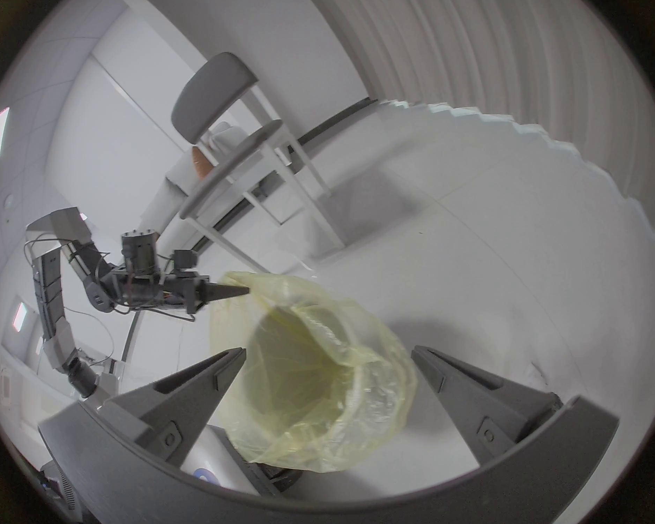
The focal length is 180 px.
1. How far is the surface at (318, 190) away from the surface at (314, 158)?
Approx. 55.1 cm
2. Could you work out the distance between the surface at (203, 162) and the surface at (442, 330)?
Approx. 152.2 cm
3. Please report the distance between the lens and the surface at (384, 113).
Approx. 123.3 cm
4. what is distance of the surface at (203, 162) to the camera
Approx. 98.6 cm
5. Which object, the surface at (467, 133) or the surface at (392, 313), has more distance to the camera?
The surface at (467, 133)
